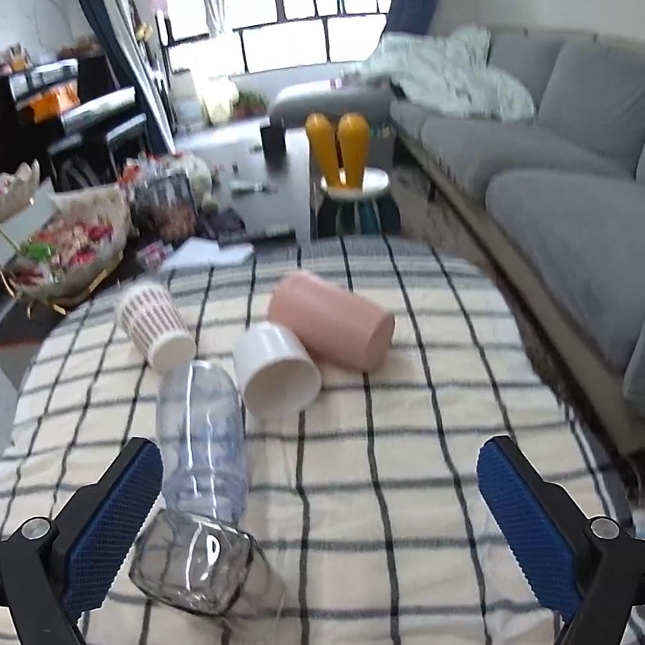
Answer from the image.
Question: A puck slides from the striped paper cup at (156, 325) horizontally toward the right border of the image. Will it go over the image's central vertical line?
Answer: yes

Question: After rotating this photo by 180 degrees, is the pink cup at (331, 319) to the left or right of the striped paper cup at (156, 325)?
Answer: left

